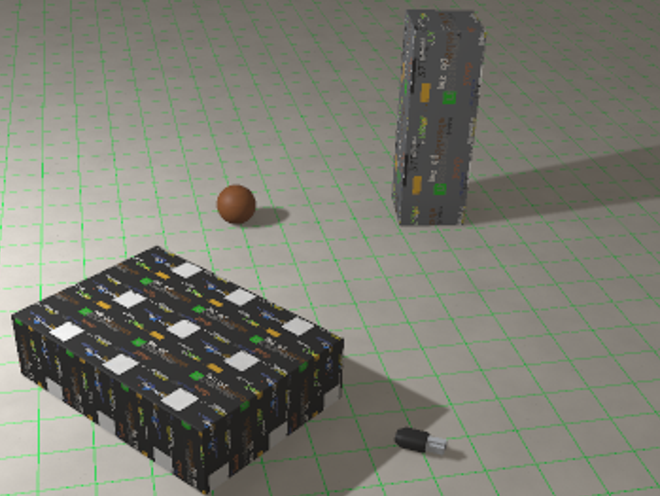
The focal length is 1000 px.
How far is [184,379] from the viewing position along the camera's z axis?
0.755 metres

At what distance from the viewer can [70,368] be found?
793 millimetres

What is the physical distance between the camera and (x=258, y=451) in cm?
76.8

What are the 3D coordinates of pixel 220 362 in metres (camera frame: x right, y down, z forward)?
(-0.085, 0.089, 0.775)

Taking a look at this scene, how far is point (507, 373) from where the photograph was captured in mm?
879

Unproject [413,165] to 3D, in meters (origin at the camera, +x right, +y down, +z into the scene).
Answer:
(0.089, -0.086, 1.078)

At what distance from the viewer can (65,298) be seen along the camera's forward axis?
2.783ft

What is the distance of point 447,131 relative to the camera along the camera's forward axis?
41.81 inches

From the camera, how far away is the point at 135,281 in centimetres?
87.6

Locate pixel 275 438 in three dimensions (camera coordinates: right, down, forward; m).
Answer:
(-0.043, 0.150, 0.781)

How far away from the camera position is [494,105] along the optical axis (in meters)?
1.437

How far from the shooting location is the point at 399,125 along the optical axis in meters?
1.109
